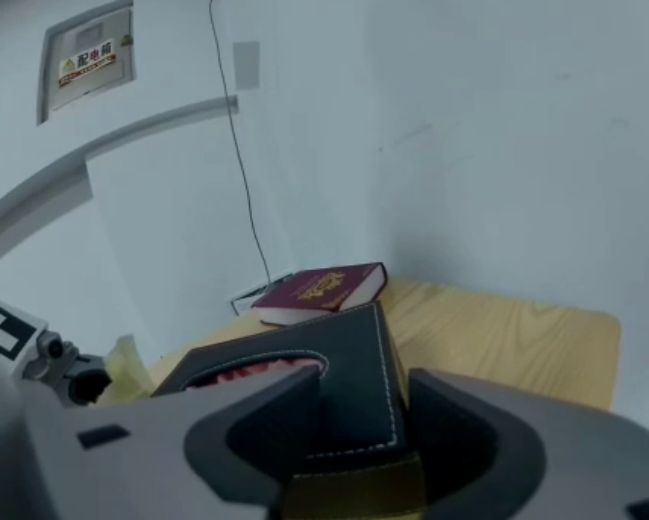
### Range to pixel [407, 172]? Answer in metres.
It's about 0.391 metres away.

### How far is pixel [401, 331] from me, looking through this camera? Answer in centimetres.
Somewhere near 28.1 centimetres.

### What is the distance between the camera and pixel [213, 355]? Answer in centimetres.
Approximately 17.2 centimetres.

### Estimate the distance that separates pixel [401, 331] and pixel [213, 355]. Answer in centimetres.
About 21.9 centimetres.

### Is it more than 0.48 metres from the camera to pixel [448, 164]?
no

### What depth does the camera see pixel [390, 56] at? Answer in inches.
Somewhere near 12.1 inches.

